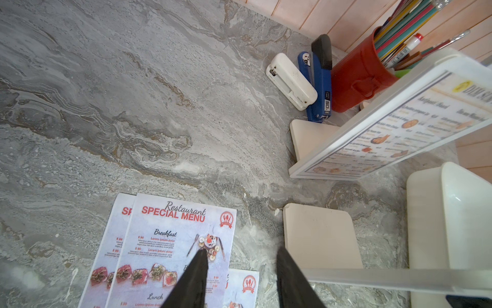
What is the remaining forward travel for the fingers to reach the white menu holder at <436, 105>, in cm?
Approx. 11.1 centimetres.
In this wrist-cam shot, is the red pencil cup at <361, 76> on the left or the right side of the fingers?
From what I can see, right.
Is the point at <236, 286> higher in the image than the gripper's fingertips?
No.
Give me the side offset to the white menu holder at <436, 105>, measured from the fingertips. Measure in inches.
Should be 7.6 inches to the right.
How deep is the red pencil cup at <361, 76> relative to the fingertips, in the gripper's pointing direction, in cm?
Around 25.8 centimetres forward.
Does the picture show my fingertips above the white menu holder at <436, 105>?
No.
